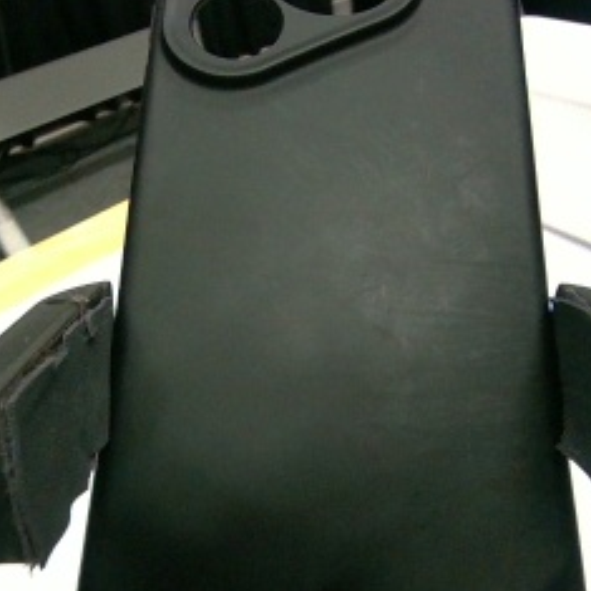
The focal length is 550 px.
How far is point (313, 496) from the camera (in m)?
0.080
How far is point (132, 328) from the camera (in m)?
0.090
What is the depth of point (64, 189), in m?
1.802
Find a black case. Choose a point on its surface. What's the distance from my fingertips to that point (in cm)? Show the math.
Where the fingertips would meet: pixel (325, 334), depth ≈ 11.4 cm
Black case: pixel (333, 466), depth ≈ 8.1 cm
Ahead = object depth - fingertip depth = 8.1 - 11.4 = -3.3 cm
Right of the fingertips ≈ -0.2 cm
Down from the fingertips ≈ 1.8 cm
Straight-line distance = sqrt(ahead^2 + right^2 + down^2) = sqrt((-3.3)^2 + (-0.2)^2 + 1.8^2) = 3.8 cm
